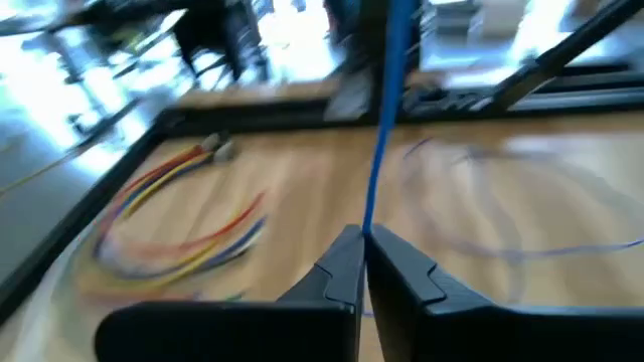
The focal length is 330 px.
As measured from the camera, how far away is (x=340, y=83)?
1.665ft

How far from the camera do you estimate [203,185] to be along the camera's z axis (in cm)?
42.0

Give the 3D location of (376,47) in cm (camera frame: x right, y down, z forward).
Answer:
(6.4, -16.6, 39.6)

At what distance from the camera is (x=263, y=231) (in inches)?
13.62

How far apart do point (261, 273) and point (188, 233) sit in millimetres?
108

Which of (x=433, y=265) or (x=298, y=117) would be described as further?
(x=298, y=117)

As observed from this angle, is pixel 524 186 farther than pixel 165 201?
No

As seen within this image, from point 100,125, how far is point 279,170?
279.6cm

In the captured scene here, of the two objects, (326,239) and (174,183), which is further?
(174,183)

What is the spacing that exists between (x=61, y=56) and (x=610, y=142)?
10.120 ft

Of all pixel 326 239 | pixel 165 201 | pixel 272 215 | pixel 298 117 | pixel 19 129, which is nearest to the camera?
pixel 326 239

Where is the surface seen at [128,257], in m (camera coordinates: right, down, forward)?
(-0.207, 0.078, 0.340)

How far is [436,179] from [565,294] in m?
0.159

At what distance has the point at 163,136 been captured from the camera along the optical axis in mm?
520

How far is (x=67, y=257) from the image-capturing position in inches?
13.90

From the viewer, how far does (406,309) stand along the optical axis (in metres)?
0.060

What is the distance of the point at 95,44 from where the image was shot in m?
2.867

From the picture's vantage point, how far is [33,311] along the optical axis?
31.0 centimetres

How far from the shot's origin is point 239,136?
497 mm

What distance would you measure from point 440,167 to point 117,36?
3373 millimetres

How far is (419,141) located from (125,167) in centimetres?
41.2

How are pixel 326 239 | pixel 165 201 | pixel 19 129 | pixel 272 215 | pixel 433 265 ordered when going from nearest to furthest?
1. pixel 433 265
2. pixel 326 239
3. pixel 272 215
4. pixel 165 201
5. pixel 19 129

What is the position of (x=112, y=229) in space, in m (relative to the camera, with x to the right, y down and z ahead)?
(-0.247, 0.053, 0.375)
